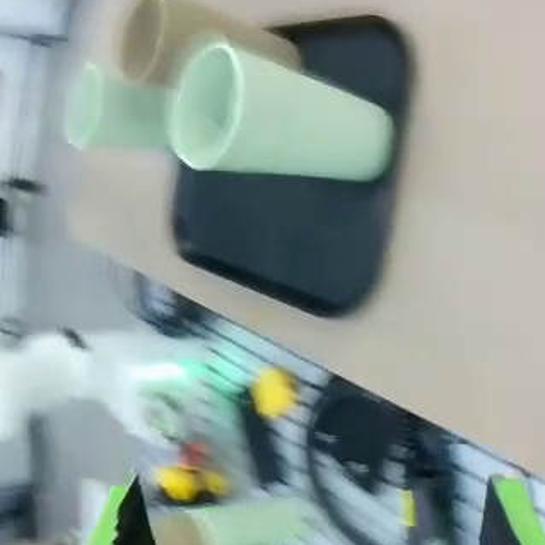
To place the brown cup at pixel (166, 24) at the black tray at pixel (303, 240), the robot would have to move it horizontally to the right in the image.
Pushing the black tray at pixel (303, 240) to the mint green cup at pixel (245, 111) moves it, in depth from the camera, closer
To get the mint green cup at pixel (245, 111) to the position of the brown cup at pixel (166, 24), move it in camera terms 74 millimetres to the left, 108 millimetres up and 76 millimetres forward.
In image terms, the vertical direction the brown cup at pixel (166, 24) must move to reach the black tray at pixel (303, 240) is down.
